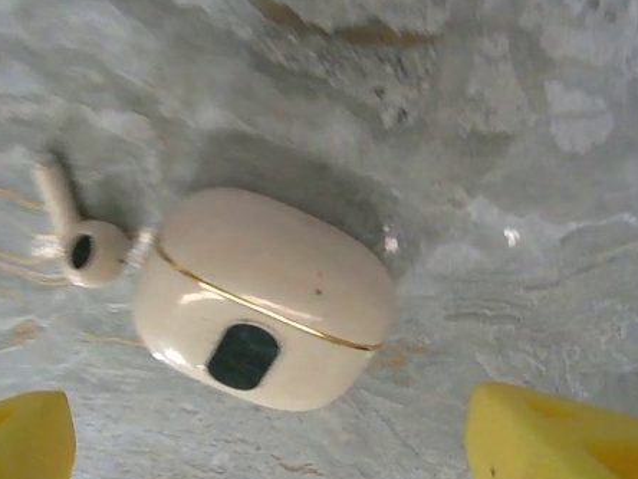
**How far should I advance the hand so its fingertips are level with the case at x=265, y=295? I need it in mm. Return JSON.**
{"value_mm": 22}

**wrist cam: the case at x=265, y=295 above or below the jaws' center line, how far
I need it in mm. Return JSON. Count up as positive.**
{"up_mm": 9}

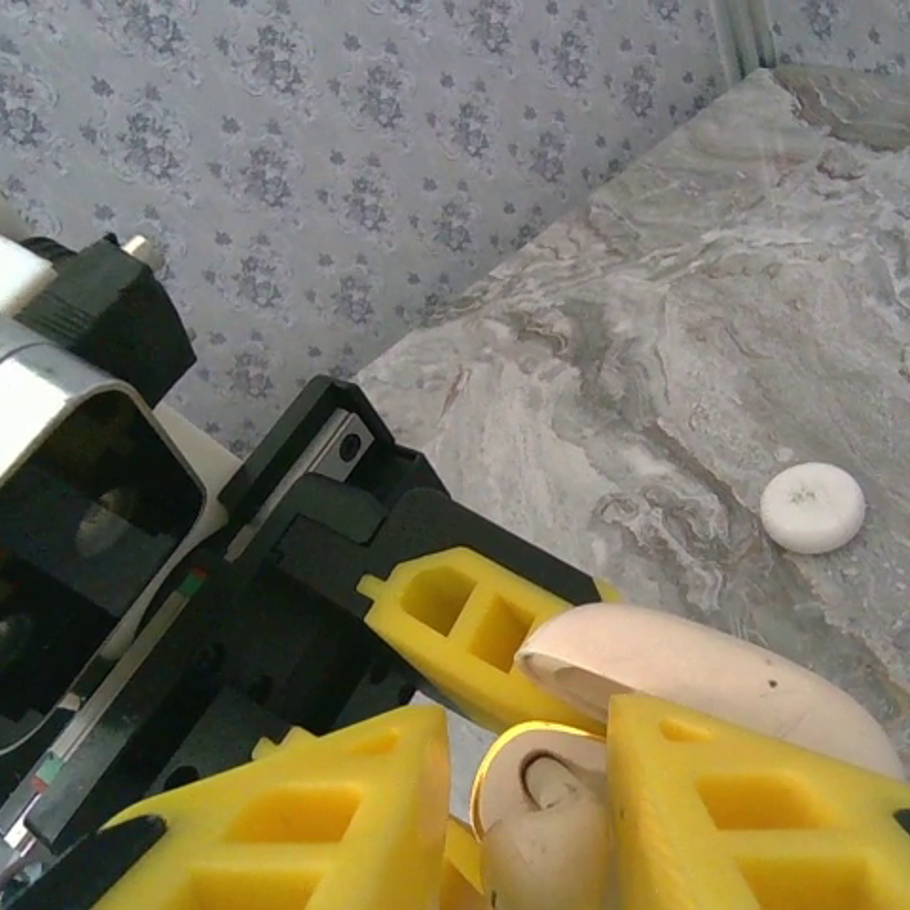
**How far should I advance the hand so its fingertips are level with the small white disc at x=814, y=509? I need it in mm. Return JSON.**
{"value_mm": 244}

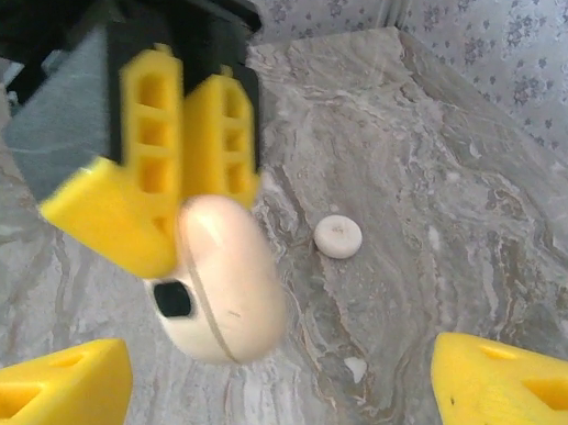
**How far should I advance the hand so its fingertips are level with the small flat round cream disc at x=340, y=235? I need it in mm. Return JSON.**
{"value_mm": 310}

